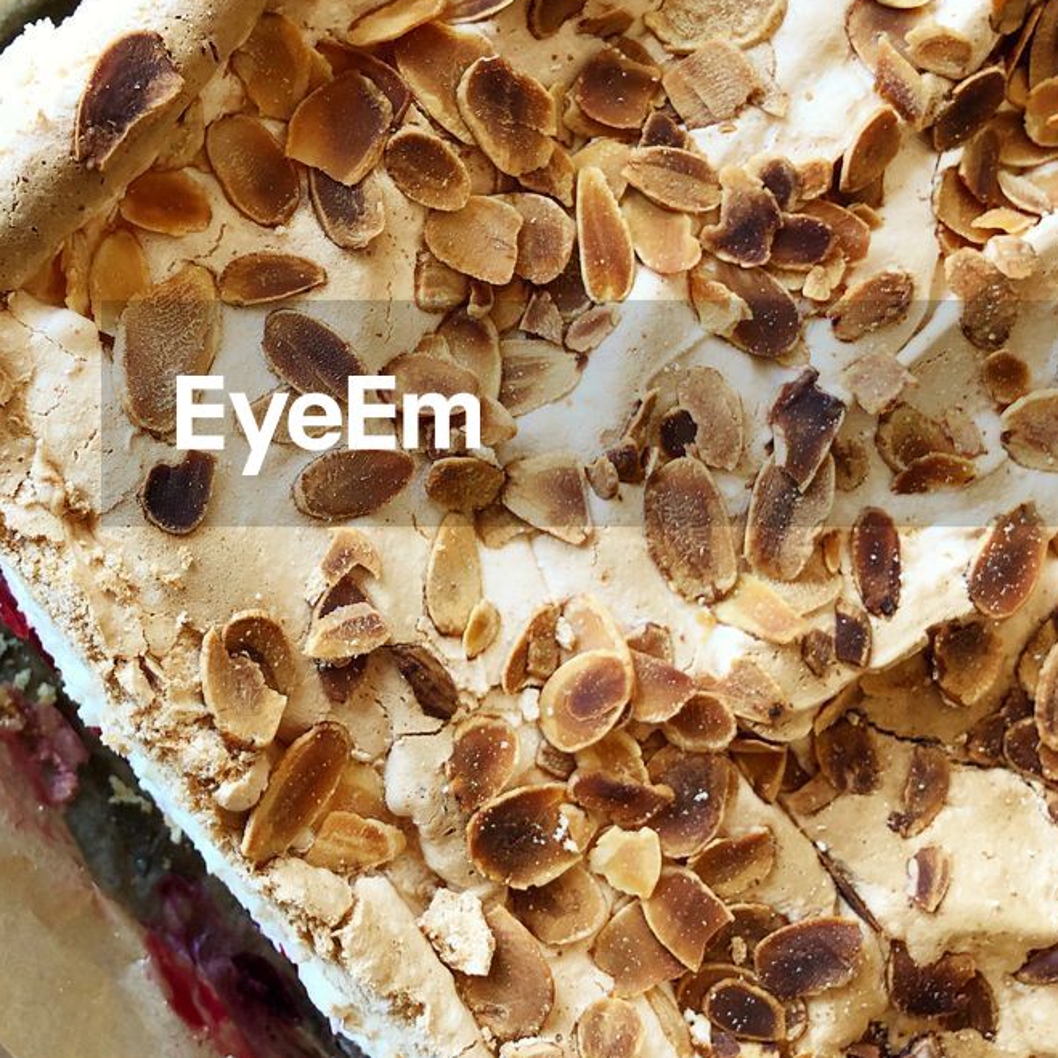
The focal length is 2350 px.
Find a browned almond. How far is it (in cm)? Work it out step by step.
Position in the image: (166, 345)
Endpoints: (138, 426), (195, 264)
Apparent size = √((195 - 138)² + (426 - 264)²) = 172 px
True size ≈ 2.2 cm
Distance = focal length × true size / apparent size = 2350 × 2.2 / 172 = 30.1 cm
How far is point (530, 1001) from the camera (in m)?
0.30
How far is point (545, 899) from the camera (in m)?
0.31
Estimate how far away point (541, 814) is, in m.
0.31
